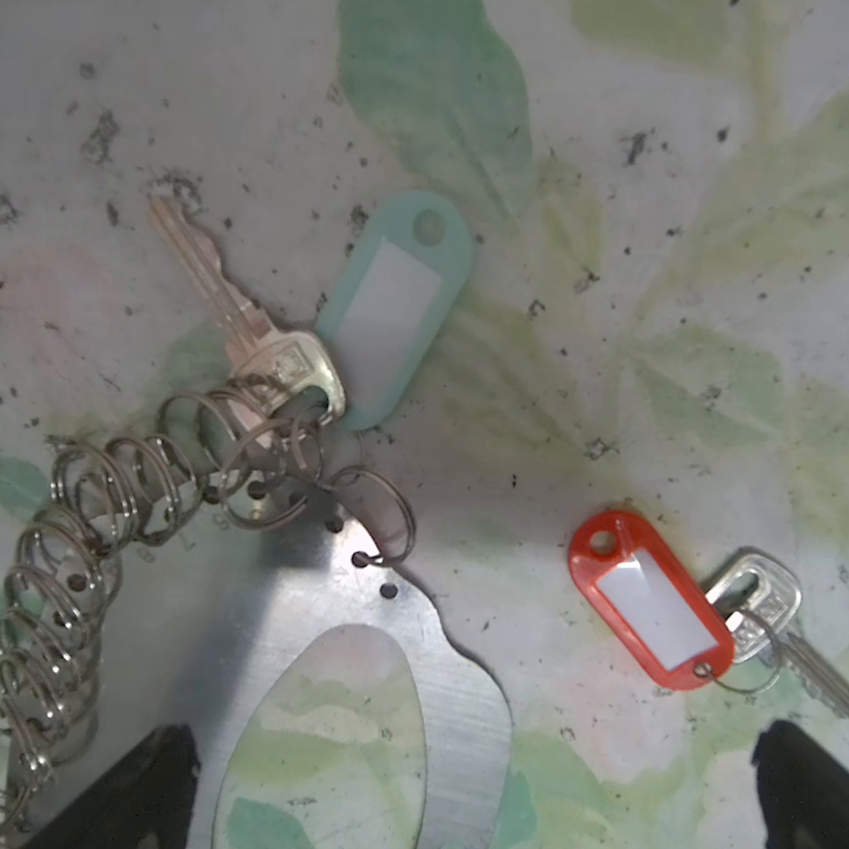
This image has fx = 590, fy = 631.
The red tag near (655,600) doesn't move. Which way, right or left, does the teal tag near (395,310) need to travel in the image to reach it?
right
Across the image, toward the red tag near (655,600), which way does the single key near (242,310) need to go? Left or right?
right
To get to the single key near (242,310), does the keys near (764,600) need to travel up or down in the frame?
up
in the picture, is the red tag near (655,600) down or up relative to the teal tag near (395,310)?
down
